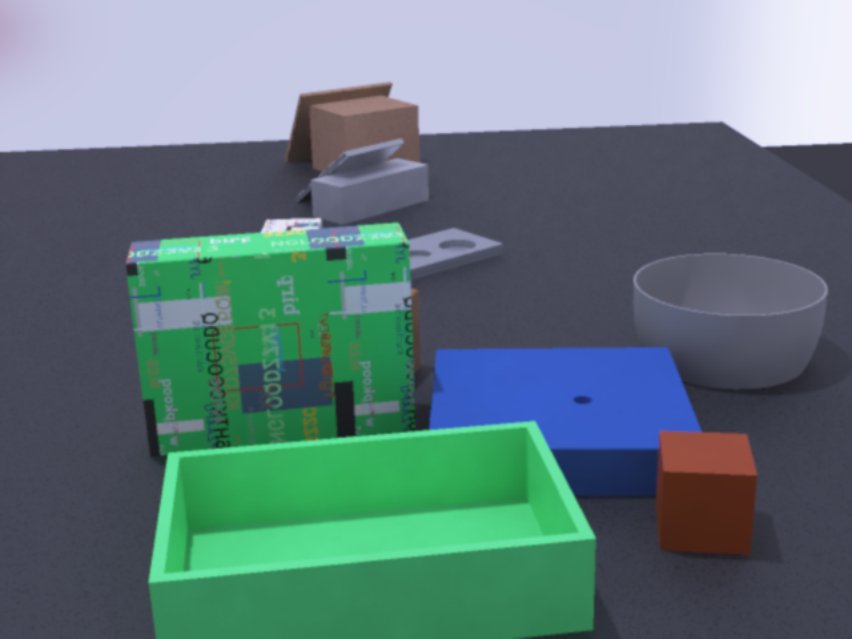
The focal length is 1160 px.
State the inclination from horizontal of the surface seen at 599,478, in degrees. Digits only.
90
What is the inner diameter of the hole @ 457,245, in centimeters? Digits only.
3
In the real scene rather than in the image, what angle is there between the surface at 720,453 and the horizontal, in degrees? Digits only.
0
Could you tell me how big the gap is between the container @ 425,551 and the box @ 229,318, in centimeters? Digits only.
9
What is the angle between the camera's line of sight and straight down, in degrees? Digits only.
69
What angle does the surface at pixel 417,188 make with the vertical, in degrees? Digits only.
0
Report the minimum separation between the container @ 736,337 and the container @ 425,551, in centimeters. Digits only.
18
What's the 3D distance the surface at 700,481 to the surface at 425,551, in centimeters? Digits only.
15
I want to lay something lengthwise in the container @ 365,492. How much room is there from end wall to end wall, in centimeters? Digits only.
18
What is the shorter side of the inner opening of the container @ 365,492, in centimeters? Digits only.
11
